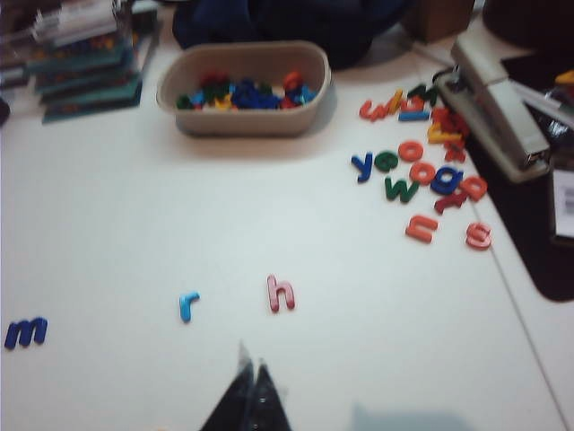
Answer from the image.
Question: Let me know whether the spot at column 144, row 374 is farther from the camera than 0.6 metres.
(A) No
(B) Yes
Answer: A

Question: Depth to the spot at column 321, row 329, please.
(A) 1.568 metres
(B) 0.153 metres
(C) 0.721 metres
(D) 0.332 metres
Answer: D

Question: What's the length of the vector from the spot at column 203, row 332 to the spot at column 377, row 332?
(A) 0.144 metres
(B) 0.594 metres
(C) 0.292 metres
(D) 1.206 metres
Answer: A

